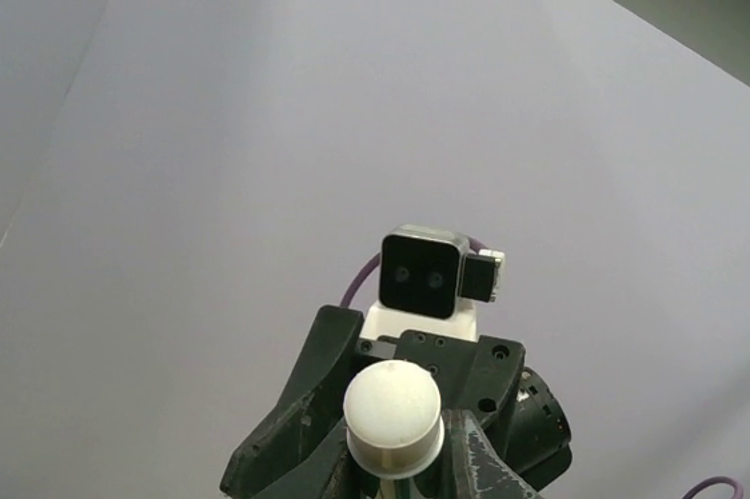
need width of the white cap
Approximately 1.7cm.
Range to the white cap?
Approximately 10.6cm.
